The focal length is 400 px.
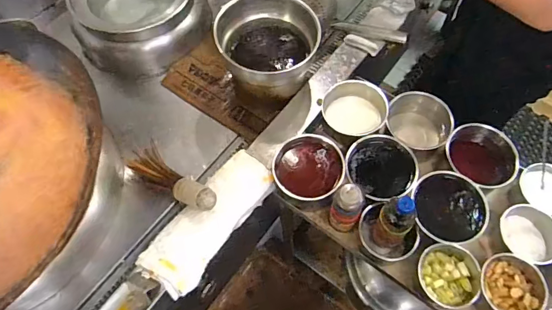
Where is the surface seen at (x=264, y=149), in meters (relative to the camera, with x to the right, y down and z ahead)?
(-0.026, -0.015, 1.005)

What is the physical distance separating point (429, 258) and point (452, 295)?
0.268ft

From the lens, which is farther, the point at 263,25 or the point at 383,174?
the point at 263,25

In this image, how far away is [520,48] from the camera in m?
1.139

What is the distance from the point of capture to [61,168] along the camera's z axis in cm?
76.3

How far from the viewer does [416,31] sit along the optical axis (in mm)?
1863

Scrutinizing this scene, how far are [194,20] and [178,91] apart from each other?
0.211 meters

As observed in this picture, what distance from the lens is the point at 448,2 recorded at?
2005 mm

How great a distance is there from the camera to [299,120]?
105.5cm

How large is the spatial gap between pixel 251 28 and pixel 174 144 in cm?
36.0

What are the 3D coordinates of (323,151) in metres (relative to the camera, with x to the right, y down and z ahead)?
(0.108, -0.009, 0.897)

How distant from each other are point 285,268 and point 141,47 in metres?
1.015

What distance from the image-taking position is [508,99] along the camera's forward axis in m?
1.274

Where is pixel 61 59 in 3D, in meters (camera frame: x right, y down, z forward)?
(-0.423, -0.191, 0.819)

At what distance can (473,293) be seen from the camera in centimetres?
79.1

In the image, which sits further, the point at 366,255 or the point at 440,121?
the point at 440,121

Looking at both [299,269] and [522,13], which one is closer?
[522,13]

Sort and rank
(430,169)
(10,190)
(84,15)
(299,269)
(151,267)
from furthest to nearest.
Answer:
(299,269)
(84,15)
(430,169)
(151,267)
(10,190)

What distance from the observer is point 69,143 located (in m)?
0.782

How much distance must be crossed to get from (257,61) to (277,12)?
15.3cm

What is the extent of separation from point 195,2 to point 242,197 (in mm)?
601

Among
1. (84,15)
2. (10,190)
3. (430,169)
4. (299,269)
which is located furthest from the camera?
(299,269)

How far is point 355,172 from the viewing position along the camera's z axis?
91.0 centimetres
